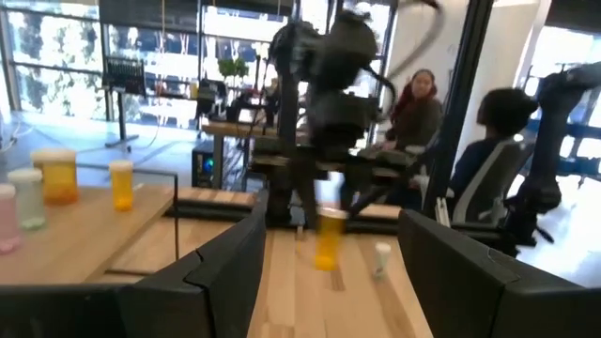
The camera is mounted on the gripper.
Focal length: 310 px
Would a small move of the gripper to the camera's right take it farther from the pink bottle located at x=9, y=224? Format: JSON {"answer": "yes"}
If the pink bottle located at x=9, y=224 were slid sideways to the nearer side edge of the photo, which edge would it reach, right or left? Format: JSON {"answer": "left"}
